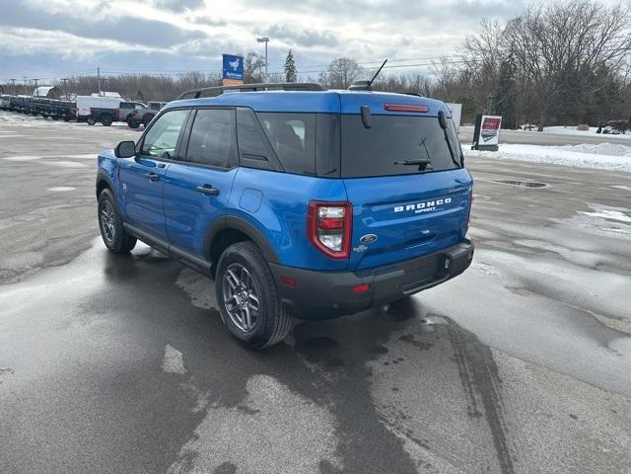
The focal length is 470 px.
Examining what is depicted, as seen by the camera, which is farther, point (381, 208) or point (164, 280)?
point (164, 280)

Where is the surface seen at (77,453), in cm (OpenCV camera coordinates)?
(-130, 118, 254)

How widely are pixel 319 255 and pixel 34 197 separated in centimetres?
851

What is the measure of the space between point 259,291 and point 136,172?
237 centimetres

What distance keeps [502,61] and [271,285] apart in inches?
2535

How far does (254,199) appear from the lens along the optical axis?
3.36 meters

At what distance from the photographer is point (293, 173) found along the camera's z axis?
3172 mm

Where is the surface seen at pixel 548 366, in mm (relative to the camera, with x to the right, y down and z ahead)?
(1782, 991, 3566)

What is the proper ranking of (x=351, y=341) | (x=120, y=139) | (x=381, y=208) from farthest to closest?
(x=120, y=139) → (x=351, y=341) → (x=381, y=208)

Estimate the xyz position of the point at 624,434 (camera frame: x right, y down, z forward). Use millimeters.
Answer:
(1867, 1188, 2818)

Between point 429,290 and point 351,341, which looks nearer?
point 351,341

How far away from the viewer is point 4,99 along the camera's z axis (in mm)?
57750

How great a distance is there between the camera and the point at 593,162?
66.8 ft

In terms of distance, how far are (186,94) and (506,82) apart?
63242 millimetres

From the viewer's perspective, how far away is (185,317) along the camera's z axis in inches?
167

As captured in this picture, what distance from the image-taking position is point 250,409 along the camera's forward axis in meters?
2.96

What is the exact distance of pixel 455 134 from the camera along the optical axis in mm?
4062

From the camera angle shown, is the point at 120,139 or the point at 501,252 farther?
the point at 120,139

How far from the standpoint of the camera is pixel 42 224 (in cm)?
728

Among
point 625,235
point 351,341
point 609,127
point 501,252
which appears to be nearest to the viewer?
point 351,341

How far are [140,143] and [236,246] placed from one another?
87.8 inches

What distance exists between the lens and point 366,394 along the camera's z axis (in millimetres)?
3135

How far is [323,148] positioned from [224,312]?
5.48ft
